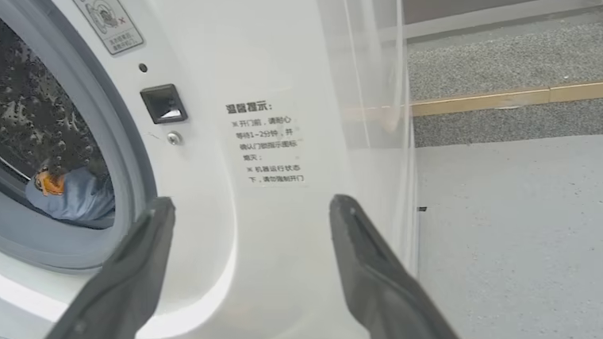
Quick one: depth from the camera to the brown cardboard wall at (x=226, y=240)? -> I'd need a view that shows the brown cardboard wall, and this one doesn't.
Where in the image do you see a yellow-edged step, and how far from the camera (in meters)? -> (x=579, y=88), 0.778m
